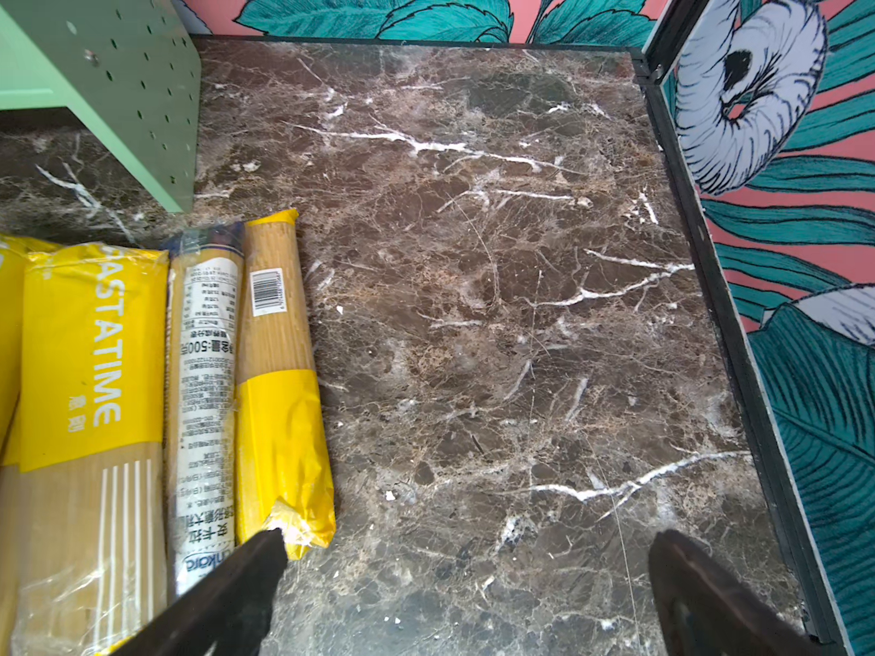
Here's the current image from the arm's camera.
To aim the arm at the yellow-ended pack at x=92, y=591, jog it 8.0 in left and 4.6 in down.
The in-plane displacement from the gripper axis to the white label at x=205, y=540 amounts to 6.4 in left and 4.9 in down.
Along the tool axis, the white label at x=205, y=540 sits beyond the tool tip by 3.7 in.
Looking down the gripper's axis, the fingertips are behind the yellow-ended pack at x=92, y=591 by 2.4 in.
